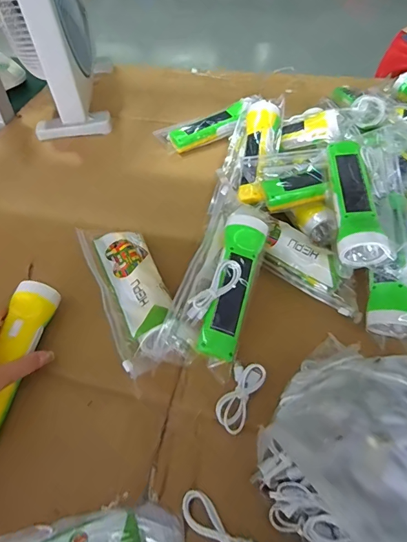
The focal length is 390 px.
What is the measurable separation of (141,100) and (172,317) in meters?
0.58

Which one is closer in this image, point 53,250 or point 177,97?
point 53,250

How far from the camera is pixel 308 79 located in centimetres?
80.2

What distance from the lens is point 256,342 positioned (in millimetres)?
474

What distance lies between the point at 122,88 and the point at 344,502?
0.83 metres

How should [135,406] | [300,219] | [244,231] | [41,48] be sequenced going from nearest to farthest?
[135,406]
[244,231]
[300,219]
[41,48]

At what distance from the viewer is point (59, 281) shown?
1.778ft

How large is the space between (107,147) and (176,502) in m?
0.58

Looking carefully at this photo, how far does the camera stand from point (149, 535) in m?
0.38

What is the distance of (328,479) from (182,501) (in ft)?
0.43

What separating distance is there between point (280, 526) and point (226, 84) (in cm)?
80.2

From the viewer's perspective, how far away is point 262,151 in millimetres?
573

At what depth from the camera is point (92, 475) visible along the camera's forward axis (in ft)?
1.33

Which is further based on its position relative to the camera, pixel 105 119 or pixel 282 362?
pixel 105 119

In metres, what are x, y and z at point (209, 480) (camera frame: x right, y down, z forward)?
(0.005, 0.190, 0.400)

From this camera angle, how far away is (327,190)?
0.52 metres

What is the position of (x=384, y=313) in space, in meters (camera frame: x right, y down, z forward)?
(0.191, 0.042, 0.435)

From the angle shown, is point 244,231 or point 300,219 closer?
point 244,231

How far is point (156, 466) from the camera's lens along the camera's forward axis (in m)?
0.41

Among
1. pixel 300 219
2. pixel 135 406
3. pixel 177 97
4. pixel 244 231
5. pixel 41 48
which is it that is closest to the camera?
pixel 135 406

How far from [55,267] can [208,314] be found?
24.8 centimetres

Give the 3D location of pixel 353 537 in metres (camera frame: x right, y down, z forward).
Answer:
(0.113, 0.197, 0.337)

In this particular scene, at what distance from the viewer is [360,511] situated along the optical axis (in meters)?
0.34
